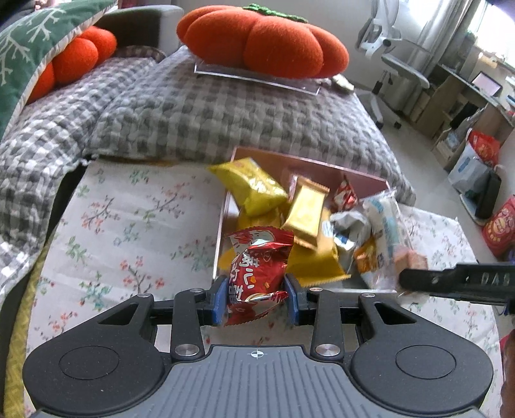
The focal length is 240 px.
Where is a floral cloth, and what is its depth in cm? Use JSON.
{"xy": [135, 231], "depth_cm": 25.8}
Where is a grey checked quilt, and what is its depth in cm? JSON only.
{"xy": [209, 106], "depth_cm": 32.2}
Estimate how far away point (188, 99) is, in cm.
32.0
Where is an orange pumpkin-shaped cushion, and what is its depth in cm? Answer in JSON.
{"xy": [264, 41], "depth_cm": 31.0}
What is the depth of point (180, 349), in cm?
6.1
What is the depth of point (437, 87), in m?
1.44
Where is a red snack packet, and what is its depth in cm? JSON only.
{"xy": [257, 270], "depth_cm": 14.1}
